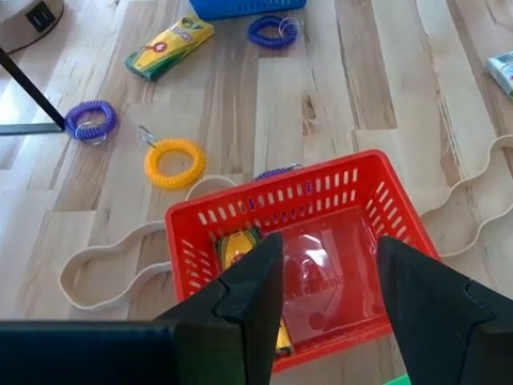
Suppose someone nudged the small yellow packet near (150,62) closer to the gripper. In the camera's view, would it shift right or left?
Right
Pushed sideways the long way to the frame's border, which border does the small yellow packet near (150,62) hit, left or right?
Right
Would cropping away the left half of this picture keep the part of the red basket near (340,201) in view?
Yes
